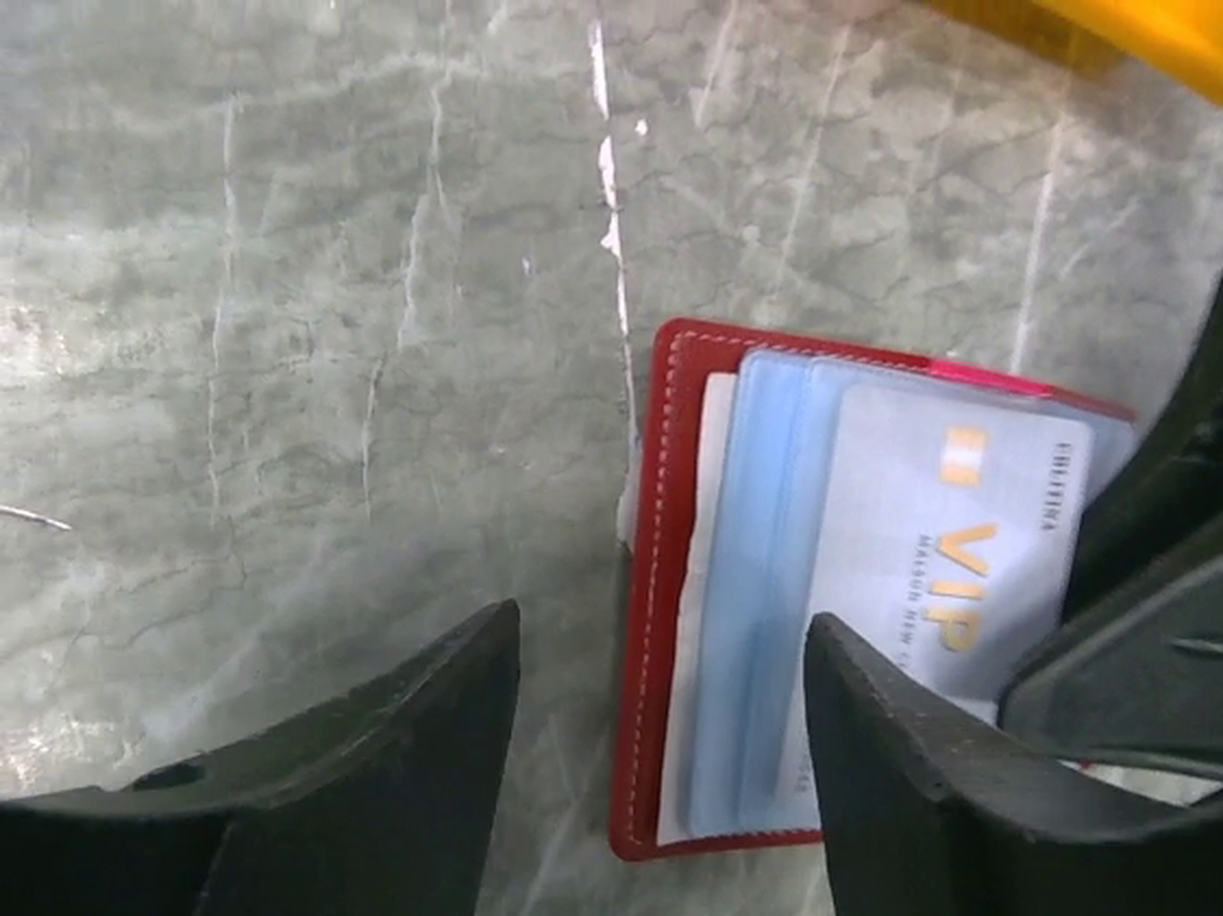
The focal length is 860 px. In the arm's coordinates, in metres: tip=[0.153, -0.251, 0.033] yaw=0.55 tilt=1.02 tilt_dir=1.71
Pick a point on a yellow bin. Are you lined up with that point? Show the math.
Yellow bin: at (1211, 44)
Going straight down, the gripper lands at: (601, 618)
Error right in the image: about 0.146 m
Error up in the image: about 0.143 m
Image right, in the arm's axes = (cos(yaw), sin(yaw)) = (cos(0.55), sin(0.55)) = (0.853, 0.523)
Image up, in the arm's axes = (-sin(yaw), cos(yaw)) = (-0.523, 0.853)
Move = error right * image right + error up * image up = 0.146 * (0.853, 0.523) + 0.143 * (-0.523, 0.853) = (0.050, 0.198) m
Target = tip + move = (0.153, -0.251) + (0.050, 0.198) = (0.203, -0.053) m
Distance to move = sqrt(0.050^2 + 0.198^2) = 0.204 m
Lined up (within 0.02 m)? 0.204 >= 0.02, so no
